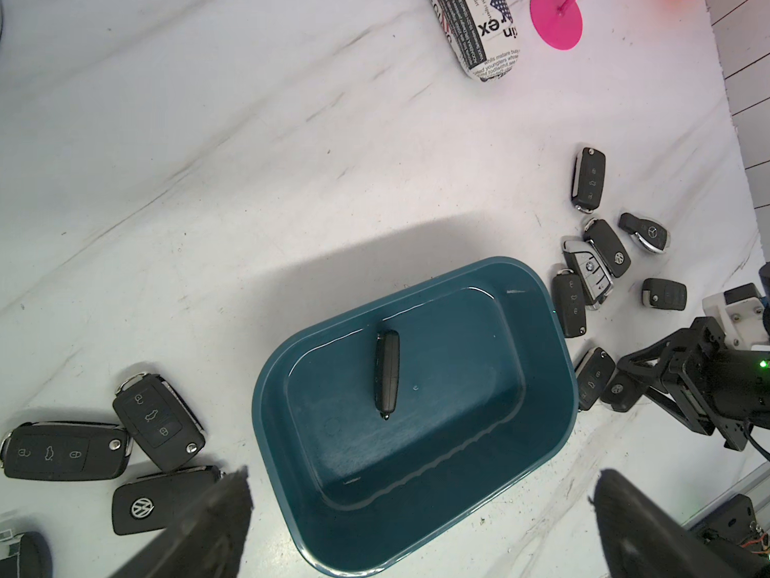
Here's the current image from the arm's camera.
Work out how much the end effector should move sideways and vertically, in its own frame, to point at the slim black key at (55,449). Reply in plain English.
In the gripper frame, pointing the fingers straight at the slim black key at (55,449) calls for a shift of 232 mm to the left and 101 mm down.
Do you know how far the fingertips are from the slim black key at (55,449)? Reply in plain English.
Measured from the fingertips, the slim black key at (55,449) is 270 mm away.
